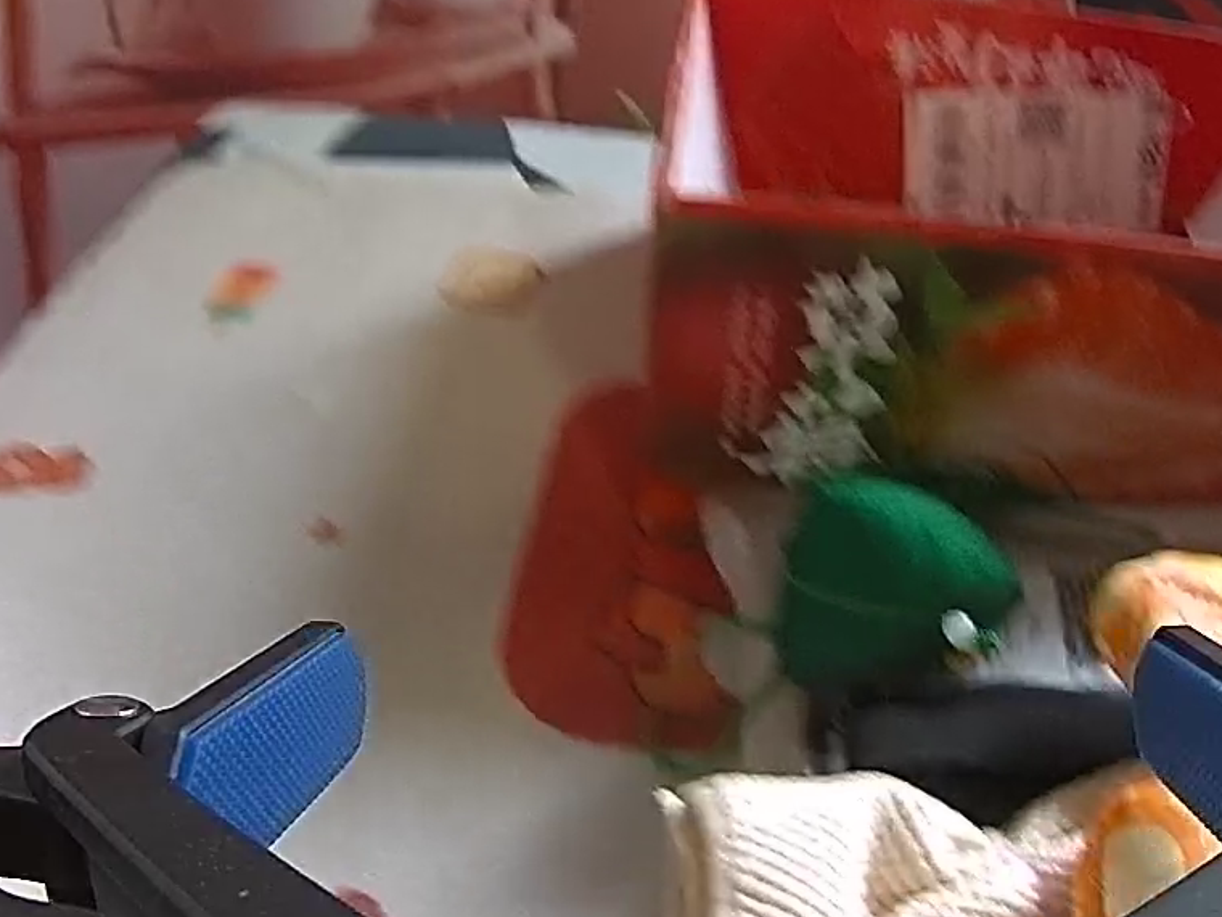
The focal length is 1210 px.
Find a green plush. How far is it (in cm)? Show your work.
Position in the image: (885, 586)
Edges: (783, 559), (986, 641)
Size in pixels = √((986 - 783)² + (641 - 559)²) = 219 px
Actual size ≈ 5.8 cm
Distance = focal length × actual size / size in pixels = 1210 × 5.8 / 219 = 32.0 cm
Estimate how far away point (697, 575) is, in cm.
40.4
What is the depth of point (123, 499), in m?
0.401
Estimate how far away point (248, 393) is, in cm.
46.0
